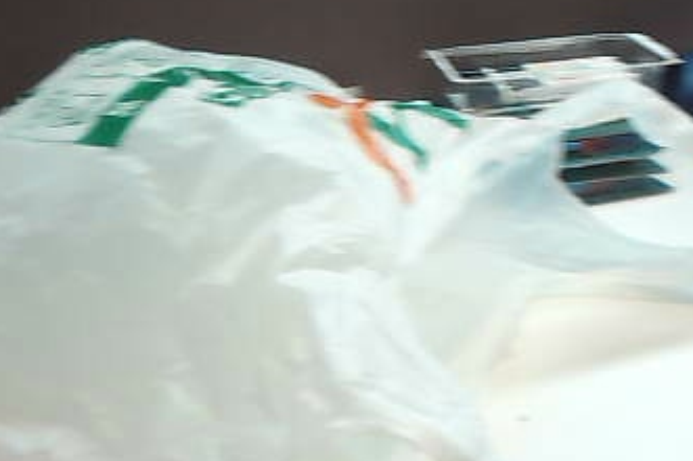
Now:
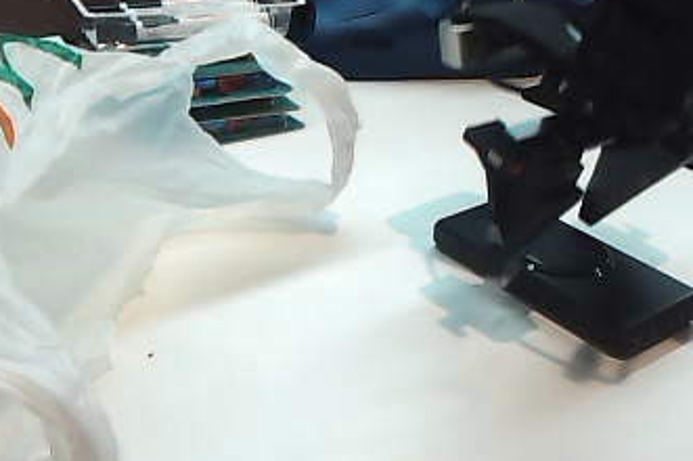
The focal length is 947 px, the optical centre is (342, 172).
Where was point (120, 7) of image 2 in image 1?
[483, 71]
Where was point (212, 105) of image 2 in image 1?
[577, 167]
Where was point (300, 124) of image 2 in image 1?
[669, 188]
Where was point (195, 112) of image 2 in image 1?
[562, 174]
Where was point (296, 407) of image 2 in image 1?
out of view
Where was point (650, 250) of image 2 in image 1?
out of view
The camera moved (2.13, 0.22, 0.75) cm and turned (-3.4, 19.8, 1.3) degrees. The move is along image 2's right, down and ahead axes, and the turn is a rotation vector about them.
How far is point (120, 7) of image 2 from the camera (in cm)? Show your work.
In image 1: (483, 71)
Lens distortion: small
Corrected for the turn = (483, 71) rotated by (3.4, -19.8, -1.3) degrees = (149, 13)
Shift in x = 149 - 120 = 29 px
Pixels from centre = 149 - 342 = -193 px
Depth = (focal length * move right - pixels from centre * move ahead) / shift = (947 * 2.13 - (-193) * 0.75) / 29 = (2017.11 - (-144.75)) / 29 = 2161.86 / 29 = 74.5 cm
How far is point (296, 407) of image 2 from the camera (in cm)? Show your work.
In image 1: out of view, so can't triangulate
Estimated depth ≈ 42.5 cm
